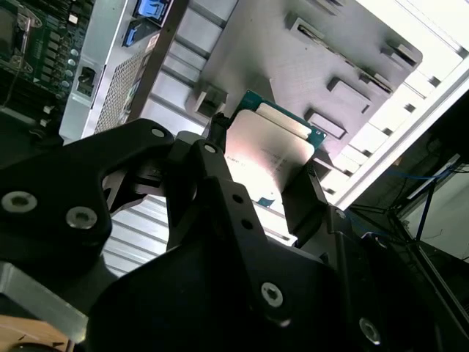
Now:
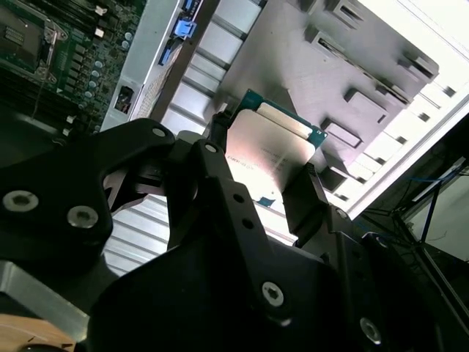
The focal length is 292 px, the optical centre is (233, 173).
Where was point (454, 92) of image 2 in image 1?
[439, 82]
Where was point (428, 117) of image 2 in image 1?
[414, 108]
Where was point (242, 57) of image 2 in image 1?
[223, 46]
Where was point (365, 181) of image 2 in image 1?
[351, 174]
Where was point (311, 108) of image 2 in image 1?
[294, 98]
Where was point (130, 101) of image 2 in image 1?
[92, 83]
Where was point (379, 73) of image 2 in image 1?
[361, 62]
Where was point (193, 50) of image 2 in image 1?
[171, 38]
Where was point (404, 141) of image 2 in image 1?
[391, 132]
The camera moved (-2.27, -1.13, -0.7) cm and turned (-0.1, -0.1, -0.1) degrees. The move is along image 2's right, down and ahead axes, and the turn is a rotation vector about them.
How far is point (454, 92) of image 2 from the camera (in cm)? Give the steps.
In image 1: (439, 82)
Lens distortion: small
Without the rotation = (439, 82) rotated by (0.1, 0.1, 0.1) degrees = (440, 82)
Parallax in x = 440 - 454 = -14 px
Pixels from centre = 440 - 233 = 207 px
Depth = (focal length · move right - pixels from centre · move ahead) / parallax = (292 · (-2.27) - 207 · (-0.7)) / (-14) = (-662.84 - (-144.9)) / (-14) = -517.94 / (-14) = 37.0 cm
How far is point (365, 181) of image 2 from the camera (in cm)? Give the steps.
In image 1: (351, 174)
Lens distortion: small
Without the rotation = (351, 174) rotated by (0.1, 0.1, 0.1) degrees = (352, 174)
Parallax in x = 352 - 365 = -13 px
Pixels from centre = 352 - 233 = 119 px
Depth = (focal length · move right - pixels from centre · move ahead) / parallax = (292 · (-2.27) - 119 · (-0.7)) / (-13) = (-662.84 - (-83.3)) / (-13) = -579.54 / (-13) = 44.6 cm
